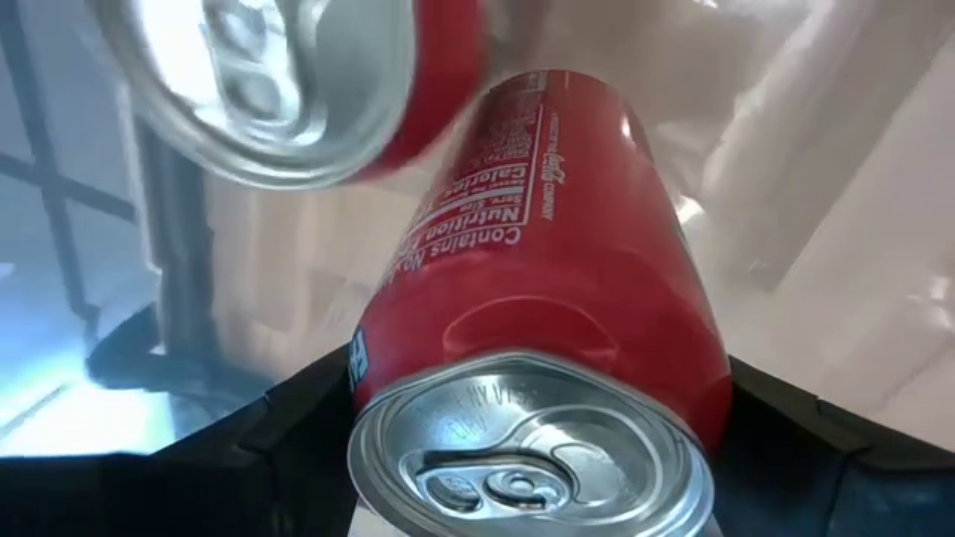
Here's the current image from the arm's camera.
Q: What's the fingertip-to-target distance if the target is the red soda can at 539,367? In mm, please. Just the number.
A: 47
